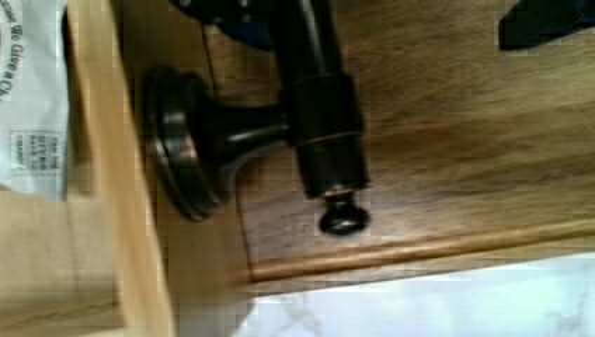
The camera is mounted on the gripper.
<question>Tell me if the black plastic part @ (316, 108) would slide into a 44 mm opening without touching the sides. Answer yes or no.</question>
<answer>Yes</answer>
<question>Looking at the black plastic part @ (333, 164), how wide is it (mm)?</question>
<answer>20 mm</answer>
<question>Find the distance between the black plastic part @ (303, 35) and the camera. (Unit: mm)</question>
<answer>131 mm</answer>
